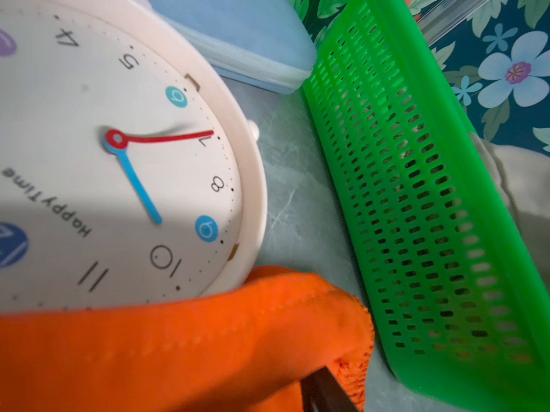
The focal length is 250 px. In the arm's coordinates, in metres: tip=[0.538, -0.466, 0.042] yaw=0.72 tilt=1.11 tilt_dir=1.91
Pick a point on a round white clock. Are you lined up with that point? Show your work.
Round white clock: pixel (87, 193)
Where the gripper would land if lowered vertically: (241, 364)
Error right in the image: about -0.065 m
Error up in the image: about 0.046 m
Image right, in the arm's axes = (cos(yaw), sin(yaw)) = (cos(0.72), sin(0.72)) = (0.752, 0.659)
Image up, in the arm's axes = (-sin(yaw), cos(yaw)) = (-0.659, 0.752)
Move = error right * image right + error up * image up = -0.065 * (0.752, 0.659) + 0.046 * (-0.659, 0.752) = (-0.079, -0.008) m
New position = tip + move = (0.538, -0.466) + (-0.079, -0.008) = (0.459, -0.474) m
Length of the move = sqrt((-0.079)^2 + (-0.008)^2) = 0.079 m
Lined up (within 0.02 m)? 0.079 >= 0.02, so no
